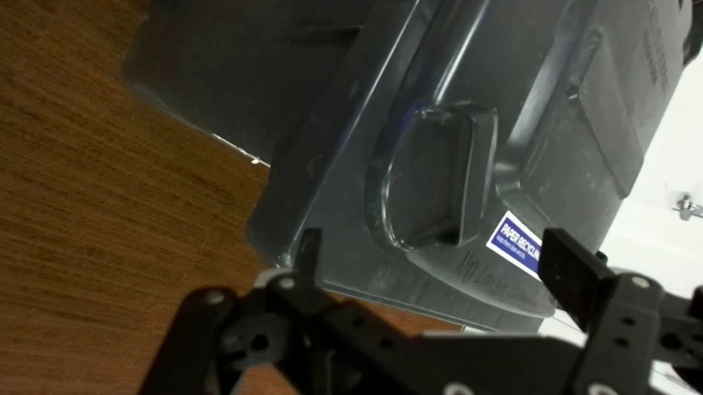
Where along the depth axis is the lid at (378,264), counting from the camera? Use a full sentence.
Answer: The camera is separated from the lid at (378,264) by 12 in.
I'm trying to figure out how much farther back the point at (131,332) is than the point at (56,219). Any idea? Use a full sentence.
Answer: The point at (131,332) is farther from the camera than the point at (56,219) by 10 in.
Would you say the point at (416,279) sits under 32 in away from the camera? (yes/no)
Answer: yes
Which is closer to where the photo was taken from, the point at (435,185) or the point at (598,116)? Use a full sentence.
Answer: From the camera's viewpoint, the closer of the point at (435,185) and the point at (598,116) is the point at (435,185).
